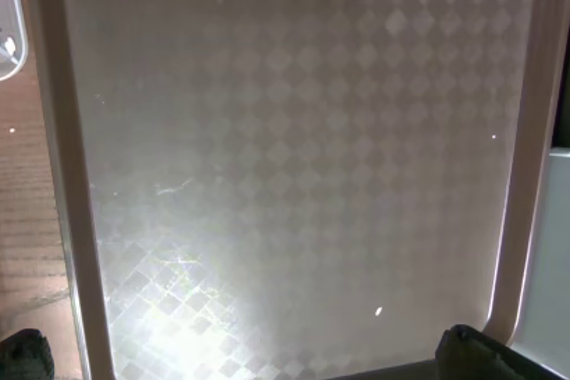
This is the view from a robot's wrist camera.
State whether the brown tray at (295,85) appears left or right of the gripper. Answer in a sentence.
With the gripper as reference, the brown tray at (295,85) sits to the right.
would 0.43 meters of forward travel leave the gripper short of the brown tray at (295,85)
No
